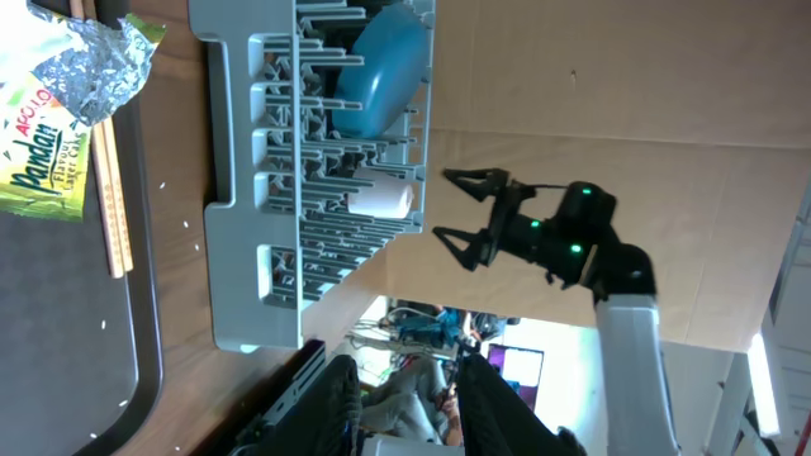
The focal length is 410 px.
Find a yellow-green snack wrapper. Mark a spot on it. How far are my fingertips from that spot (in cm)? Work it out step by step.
Where the fingertips would meet: pixel (404, 374), depth ≈ 9.5 cm
Yellow-green snack wrapper: pixel (43, 134), depth ≈ 24.9 cm
Forward = object depth - fingertip depth = 24.9 - 9.5 = 15.4 cm
Right of the fingertips ≈ -22.2 cm
Down from the fingertips ≈ -9.1 cm
Total distance = √(forward² + right² + down²) = √(15.4² + (-22.2)² + (-9.1)²) = 28.5 cm
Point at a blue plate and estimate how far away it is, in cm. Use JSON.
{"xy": [378, 84], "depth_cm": 52.6}
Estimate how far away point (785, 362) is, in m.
2.572
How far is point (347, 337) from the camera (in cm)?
285.9
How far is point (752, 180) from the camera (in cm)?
73.1
